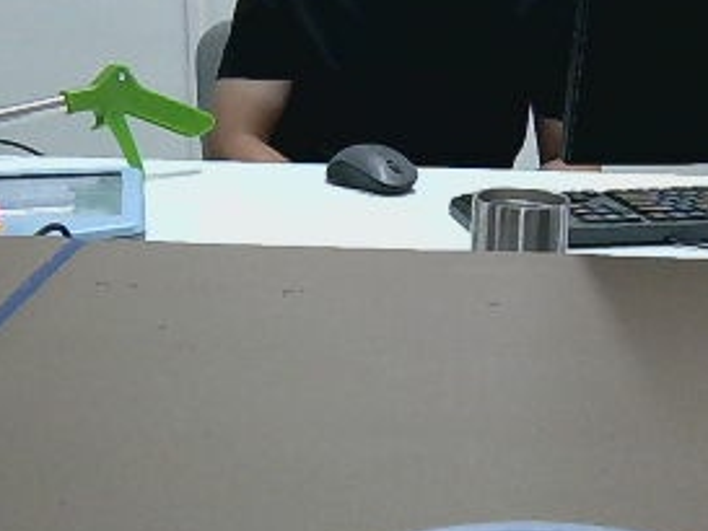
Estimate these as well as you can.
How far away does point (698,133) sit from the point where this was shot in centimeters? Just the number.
73

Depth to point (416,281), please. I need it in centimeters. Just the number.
61

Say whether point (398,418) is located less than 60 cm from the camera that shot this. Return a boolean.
true

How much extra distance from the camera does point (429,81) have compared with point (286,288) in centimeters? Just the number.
95

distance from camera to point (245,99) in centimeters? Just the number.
156

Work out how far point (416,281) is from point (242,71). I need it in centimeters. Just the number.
101

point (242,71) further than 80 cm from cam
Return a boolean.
true

